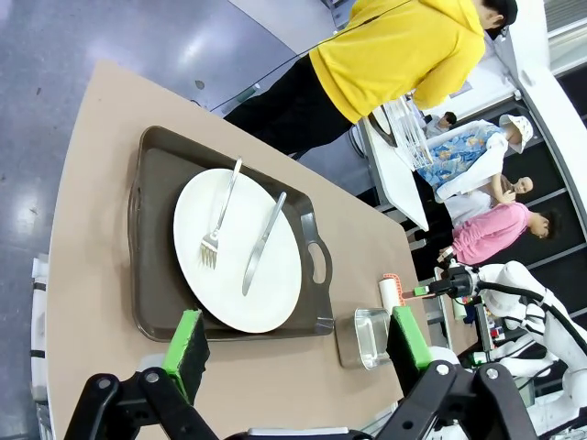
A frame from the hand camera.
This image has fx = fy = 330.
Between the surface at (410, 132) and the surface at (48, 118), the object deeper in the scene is the surface at (410, 132).
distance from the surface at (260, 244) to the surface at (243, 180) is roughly 0.109 meters
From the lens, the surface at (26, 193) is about 0.910 meters away.
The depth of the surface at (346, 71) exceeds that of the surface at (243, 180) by 0.454 meters.
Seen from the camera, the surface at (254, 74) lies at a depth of 2.490 meters.
